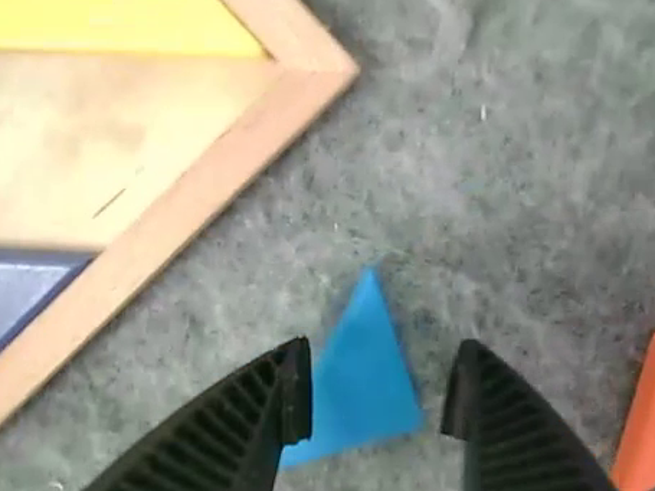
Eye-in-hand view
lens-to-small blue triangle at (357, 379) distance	13 centimetres
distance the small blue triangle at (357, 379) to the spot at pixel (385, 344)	1 centimetre
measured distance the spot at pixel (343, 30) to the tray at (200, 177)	4 centimetres
